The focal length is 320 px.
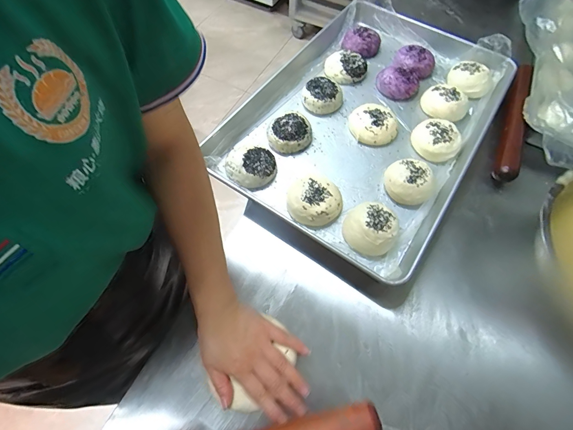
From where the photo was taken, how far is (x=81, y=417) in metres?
1.056

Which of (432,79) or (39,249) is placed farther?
(432,79)

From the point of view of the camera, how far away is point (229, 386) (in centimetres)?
40.0

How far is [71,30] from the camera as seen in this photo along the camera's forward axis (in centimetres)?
18.6

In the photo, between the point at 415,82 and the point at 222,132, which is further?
the point at 415,82

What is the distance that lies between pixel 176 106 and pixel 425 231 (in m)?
0.427

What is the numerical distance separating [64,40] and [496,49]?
31.18 inches

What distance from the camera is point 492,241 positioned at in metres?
0.538

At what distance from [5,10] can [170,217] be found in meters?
0.243

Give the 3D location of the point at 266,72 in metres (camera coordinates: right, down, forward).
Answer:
(-0.124, -0.904, 1.997)

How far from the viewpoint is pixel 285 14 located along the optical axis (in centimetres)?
211.7

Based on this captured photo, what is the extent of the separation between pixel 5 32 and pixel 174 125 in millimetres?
195

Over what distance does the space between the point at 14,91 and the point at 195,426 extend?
409mm

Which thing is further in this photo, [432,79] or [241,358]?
[432,79]

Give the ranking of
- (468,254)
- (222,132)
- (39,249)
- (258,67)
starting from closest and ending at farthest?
(39,249), (468,254), (222,132), (258,67)

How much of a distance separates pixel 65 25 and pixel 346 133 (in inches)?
20.01

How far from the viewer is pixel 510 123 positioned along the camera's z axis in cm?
60.2

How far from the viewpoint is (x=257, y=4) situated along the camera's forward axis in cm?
218.9

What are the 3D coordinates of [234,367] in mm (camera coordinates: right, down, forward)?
(-63, 187, 398)

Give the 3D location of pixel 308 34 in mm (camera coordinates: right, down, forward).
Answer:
(141, -1157, 2005)

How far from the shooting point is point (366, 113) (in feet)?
1.993

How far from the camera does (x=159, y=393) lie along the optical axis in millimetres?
419

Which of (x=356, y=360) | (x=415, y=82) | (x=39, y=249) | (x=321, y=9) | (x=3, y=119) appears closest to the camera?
(x=3, y=119)
